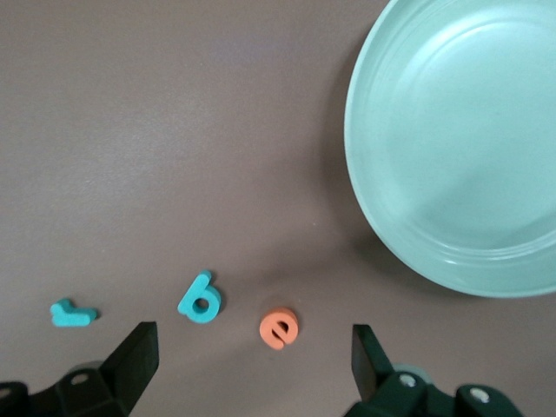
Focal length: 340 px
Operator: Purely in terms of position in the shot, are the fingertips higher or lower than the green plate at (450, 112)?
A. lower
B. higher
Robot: A
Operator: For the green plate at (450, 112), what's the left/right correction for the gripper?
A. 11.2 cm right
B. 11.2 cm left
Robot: A
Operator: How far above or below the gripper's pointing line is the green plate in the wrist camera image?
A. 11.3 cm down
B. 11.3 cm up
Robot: B
